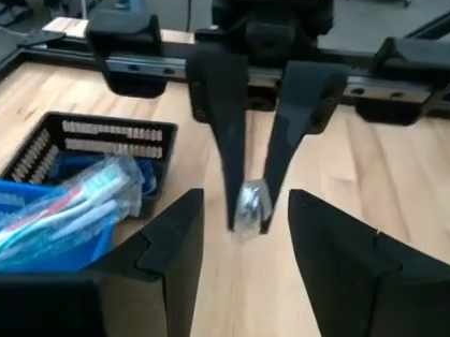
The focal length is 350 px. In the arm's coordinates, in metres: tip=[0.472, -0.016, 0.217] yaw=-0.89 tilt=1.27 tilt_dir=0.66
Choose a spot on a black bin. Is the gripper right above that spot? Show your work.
Black bin: at (76, 133)
Where the gripper would land: below the image
Error right in the image ≈ -0.163 m
Error up in the image ≈ 0.256 m
Image right, in the arm's axes = (cos(yaw), sin(yaw)) = (cos(-0.89), sin(-0.89)) = (0.629, -0.777)
Image up, in the arm's axes = (-sin(yaw), cos(yaw)) = (0.777, 0.629)
Move = error right · image right + error up · image up = -0.163 · (0.629, -0.777) + 0.256 · (0.777, 0.629) = (0.096, 0.288) m
Target = tip + move = (0.472, -0.016) + (0.096, 0.288) = (0.568, 0.272) m
Length of the move = √(0.096² + 0.288²) = 0.304 m
Lined up (within 0.02 m)? 0.304 ≥ 0.02, so no
